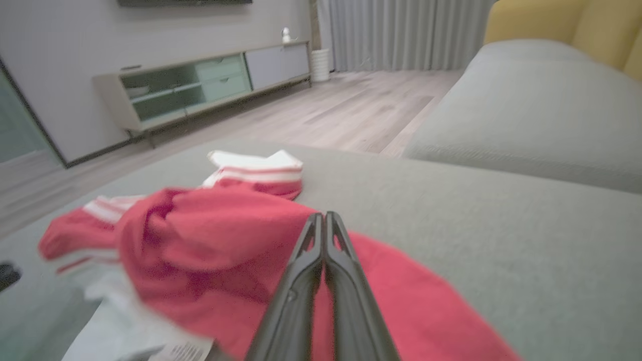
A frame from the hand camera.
1. Which of the spot at (467,155) and the spot at (208,266) is at the front, depth-wise? Tell me briefly.
Pretty sure it's the spot at (208,266).
2. depth from camera for the spot at (441,121)
Tell me briefly.
21.0 inches from the camera.
3. camera-to-spot at (347,97) minus camera-to-spot at (306,138)? Tell me briefly.
by 31.2 inches
4. I'd like to know which is nearer the camera: the spot at (377,216) or the spot at (496,174). Tell me briefly.
The spot at (377,216) is nearer the lens.
5. Kindly provide the distance between the spot at (467,155) and the spot at (347,97). Tell me briefly.
Approximately 82.2 inches.
6. Give me the direct distance from the spot at (441,121) to the spot at (496,174). Tell me briefly.
Straight line: 11.6 inches.
